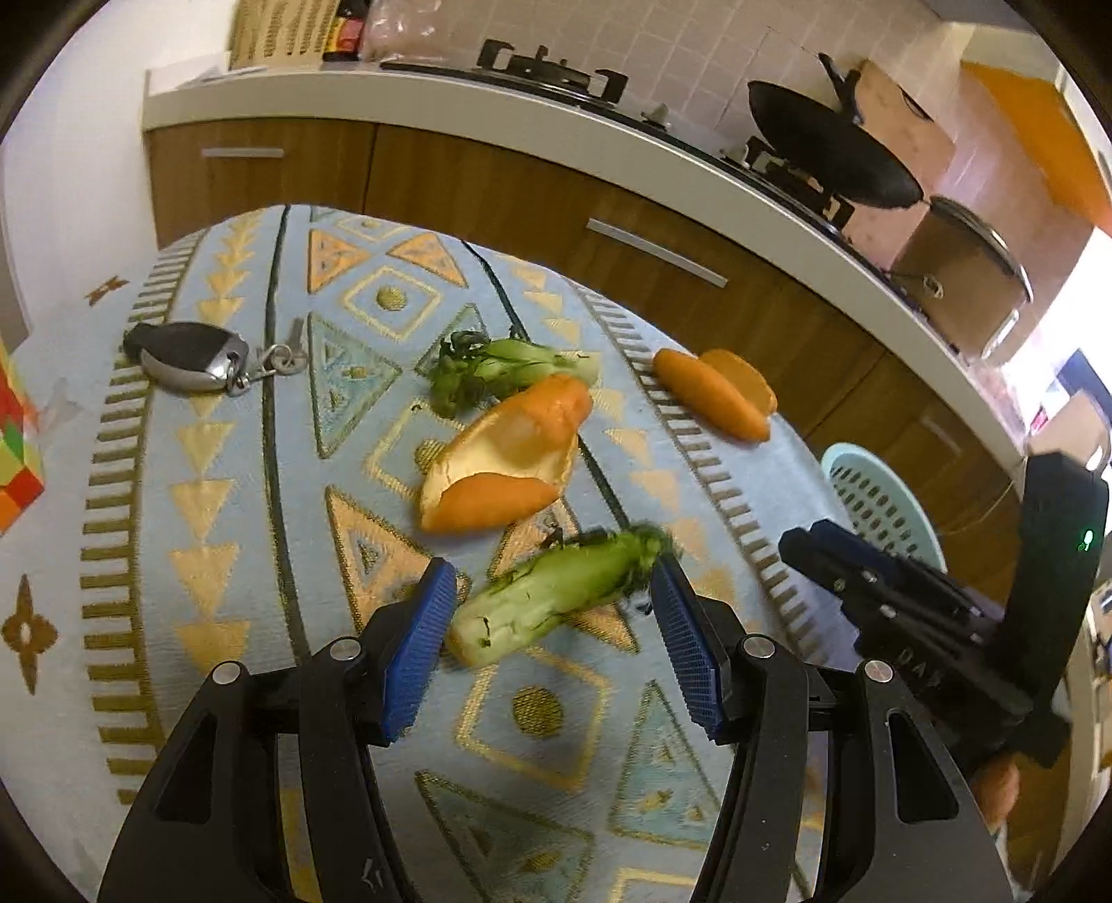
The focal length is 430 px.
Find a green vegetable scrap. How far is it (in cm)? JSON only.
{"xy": [584, 572], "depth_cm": 13.4}
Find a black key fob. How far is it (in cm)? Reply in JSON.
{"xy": [222, 358], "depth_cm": 13.2}
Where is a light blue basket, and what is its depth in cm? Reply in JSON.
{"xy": [889, 519], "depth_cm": 44.1}
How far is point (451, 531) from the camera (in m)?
0.127
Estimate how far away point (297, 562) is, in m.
0.118
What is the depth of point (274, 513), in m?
0.123
